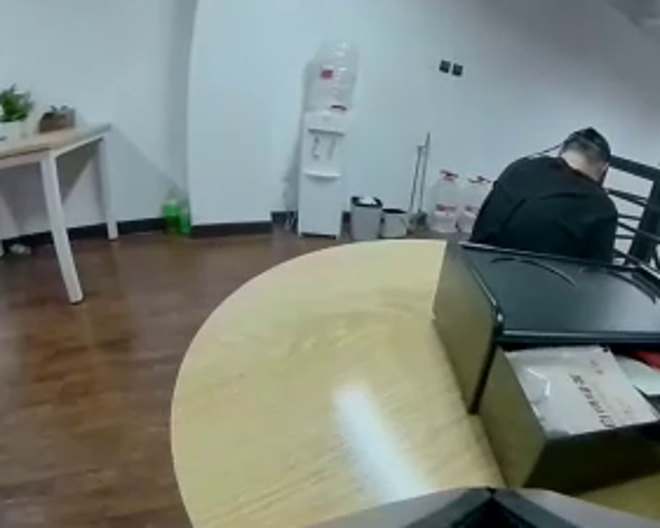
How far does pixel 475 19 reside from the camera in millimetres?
2513

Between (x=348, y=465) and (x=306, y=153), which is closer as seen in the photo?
(x=348, y=465)

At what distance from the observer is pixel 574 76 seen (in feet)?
9.05

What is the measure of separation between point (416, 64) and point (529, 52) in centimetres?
110.6

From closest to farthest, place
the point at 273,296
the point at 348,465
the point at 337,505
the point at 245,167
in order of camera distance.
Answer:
the point at 337,505, the point at 348,465, the point at 273,296, the point at 245,167

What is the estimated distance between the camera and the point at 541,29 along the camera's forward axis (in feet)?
8.44

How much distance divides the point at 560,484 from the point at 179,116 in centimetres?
285.9

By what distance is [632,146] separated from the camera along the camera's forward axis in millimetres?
3128

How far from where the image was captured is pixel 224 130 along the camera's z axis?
2.45m

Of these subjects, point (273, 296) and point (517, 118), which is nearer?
point (273, 296)

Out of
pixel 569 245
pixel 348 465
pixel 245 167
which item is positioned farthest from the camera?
pixel 245 167

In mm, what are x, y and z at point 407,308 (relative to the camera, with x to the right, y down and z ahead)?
(79, 46, 369)

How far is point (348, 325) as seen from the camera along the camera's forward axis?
34.0 centimetres

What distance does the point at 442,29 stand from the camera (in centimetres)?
252.5

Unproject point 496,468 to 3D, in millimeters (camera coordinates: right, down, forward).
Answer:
(92, 125, 177)

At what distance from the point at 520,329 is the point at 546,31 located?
3.67m

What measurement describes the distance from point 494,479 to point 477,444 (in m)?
0.03

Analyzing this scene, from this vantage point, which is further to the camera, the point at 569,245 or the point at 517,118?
the point at 517,118

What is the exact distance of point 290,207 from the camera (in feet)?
9.26

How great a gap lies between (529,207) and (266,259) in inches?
66.52

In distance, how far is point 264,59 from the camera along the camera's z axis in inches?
91.84

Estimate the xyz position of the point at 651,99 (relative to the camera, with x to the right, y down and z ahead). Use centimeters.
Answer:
(352.8, -220.8, 291.5)

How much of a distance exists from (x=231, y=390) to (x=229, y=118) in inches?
97.38
